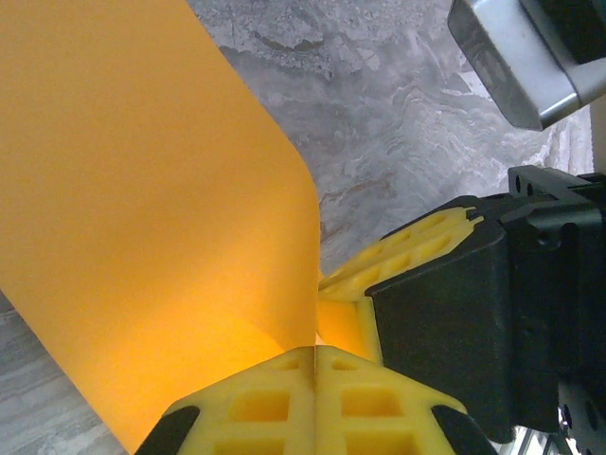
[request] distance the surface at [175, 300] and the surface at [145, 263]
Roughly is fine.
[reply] 16 mm
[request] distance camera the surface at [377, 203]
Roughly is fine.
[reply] 195 mm
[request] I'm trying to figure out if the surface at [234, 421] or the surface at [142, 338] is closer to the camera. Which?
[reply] the surface at [234, 421]
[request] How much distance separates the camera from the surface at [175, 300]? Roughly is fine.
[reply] 130 mm
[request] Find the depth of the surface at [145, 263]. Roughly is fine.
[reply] 126 mm
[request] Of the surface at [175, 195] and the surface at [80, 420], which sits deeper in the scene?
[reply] the surface at [175, 195]
